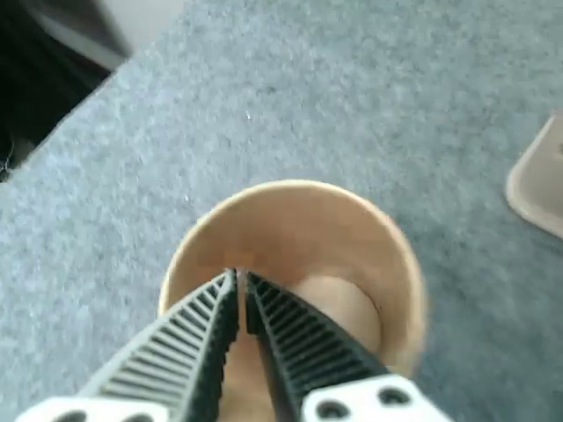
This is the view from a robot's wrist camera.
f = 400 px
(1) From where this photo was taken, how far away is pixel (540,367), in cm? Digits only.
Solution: 17.3
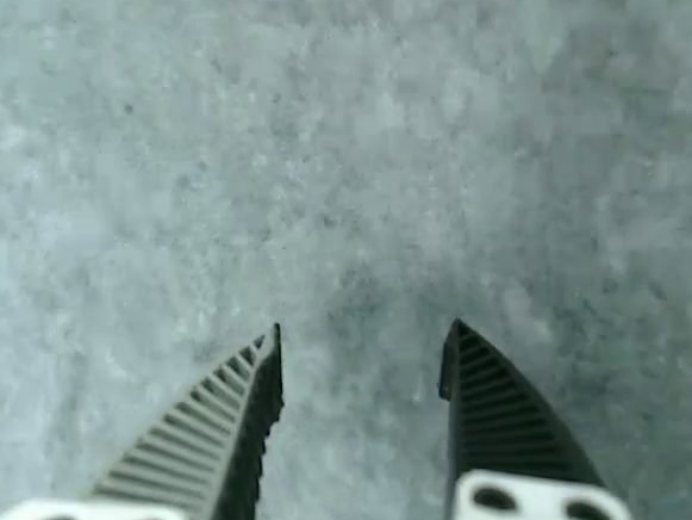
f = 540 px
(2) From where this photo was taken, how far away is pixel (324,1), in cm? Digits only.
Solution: 17.1
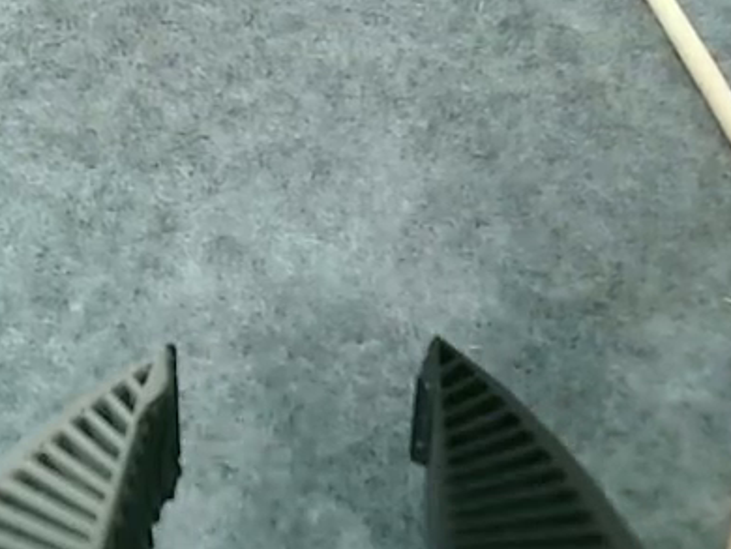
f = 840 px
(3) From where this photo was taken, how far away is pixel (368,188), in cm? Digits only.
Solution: 19.9
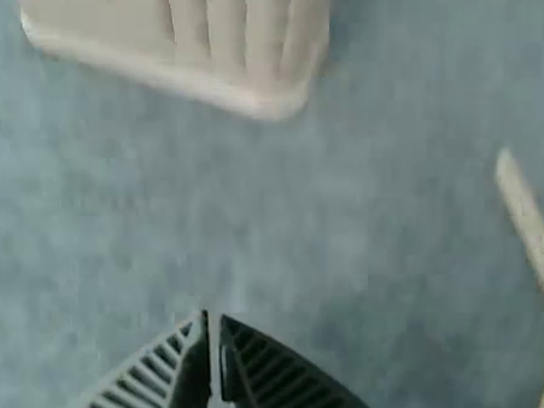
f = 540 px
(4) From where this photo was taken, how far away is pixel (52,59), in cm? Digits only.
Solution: 26.5
